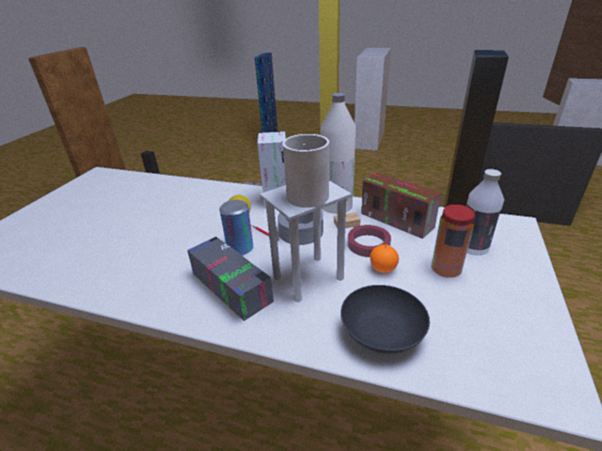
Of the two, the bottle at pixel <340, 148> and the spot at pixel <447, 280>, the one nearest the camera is the spot at pixel <447, 280>.
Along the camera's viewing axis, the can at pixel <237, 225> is 849 millimetres out.
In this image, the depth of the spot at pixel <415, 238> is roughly 930 millimetres.
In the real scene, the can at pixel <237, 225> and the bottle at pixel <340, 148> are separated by 319 millimetres, point to point.
